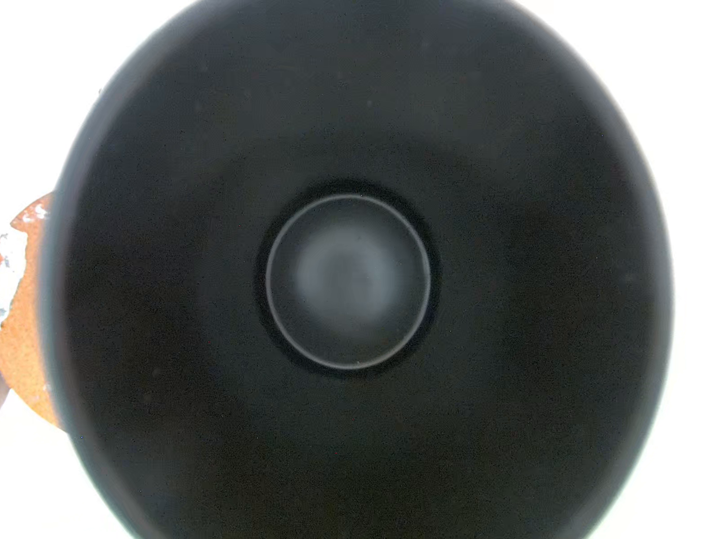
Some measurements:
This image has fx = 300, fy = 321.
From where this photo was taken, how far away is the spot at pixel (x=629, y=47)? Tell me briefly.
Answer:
14.9 centimetres.
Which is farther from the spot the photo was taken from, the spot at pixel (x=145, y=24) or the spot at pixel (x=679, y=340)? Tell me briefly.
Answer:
The spot at pixel (x=679, y=340) is the farther one.
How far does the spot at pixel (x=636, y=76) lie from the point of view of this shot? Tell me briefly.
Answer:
It's roughly 15.0 centimetres from the lens.
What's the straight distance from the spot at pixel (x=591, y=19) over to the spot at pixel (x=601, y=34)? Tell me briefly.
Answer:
About 0.8 centimetres apart.
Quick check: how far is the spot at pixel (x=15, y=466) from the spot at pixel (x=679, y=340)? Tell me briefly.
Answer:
Straight line: 34.1 centimetres.
